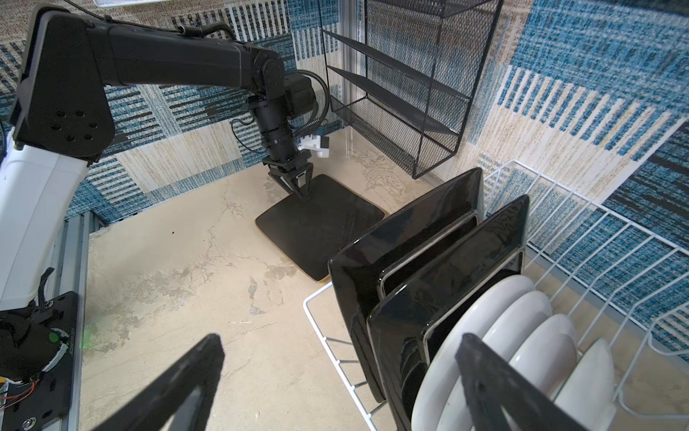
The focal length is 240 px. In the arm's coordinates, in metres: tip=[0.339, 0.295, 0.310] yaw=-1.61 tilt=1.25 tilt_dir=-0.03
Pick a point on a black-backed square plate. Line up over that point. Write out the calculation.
Black-backed square plate: at (312, 228)
Where the gripper would land: below the image
Offset right in the image ≈ -0.068 m
Offset up in the image ≈ 0.305 m
Image right, in the arm's axes = (cos(yaw), sin(yaw)) = (cos(-1.61), sin(-1.61)) = (-0.039, -0.999)
Image up, in the arm's axes = (-sin(yaw), cos(yaw)) = (0.999, -0.039)
Move = offset right × image right + offset up × image up = -0.068 × (-0.039, -0.999) + 0.305 × (0.999, -0.039) = (0.307, 0.056) m
Goal = tip + move = (0.339, 0.295) + (0.307, 0.056) = (0.646, 0.351) m
Length of the move = √(0.307² + 0.056²) = 0.312 m
Lined up to begin with (within 0.02 m)? 0.312 ≥ 0.02, so no
